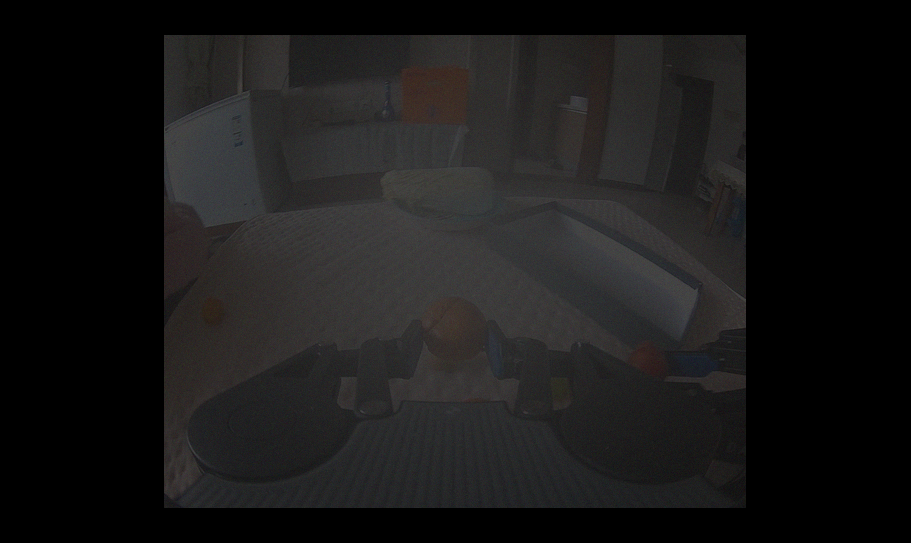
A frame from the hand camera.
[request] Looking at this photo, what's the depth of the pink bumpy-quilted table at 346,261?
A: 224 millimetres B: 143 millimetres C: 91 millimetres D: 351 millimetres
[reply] D
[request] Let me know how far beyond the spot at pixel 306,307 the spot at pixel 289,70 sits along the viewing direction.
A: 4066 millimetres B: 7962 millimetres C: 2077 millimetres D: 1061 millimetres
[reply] D
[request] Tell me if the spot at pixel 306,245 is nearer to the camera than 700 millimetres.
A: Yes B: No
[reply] A
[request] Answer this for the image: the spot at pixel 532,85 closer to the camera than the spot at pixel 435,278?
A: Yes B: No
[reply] B
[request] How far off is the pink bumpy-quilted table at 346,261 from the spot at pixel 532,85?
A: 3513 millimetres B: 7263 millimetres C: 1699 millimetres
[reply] A
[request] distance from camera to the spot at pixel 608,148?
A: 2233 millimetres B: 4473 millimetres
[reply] A
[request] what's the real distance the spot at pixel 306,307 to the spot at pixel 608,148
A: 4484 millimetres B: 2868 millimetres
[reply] B
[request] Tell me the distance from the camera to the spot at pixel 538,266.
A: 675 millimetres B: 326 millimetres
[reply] B
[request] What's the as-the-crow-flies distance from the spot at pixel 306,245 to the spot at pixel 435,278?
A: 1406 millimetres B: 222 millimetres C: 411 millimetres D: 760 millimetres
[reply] B
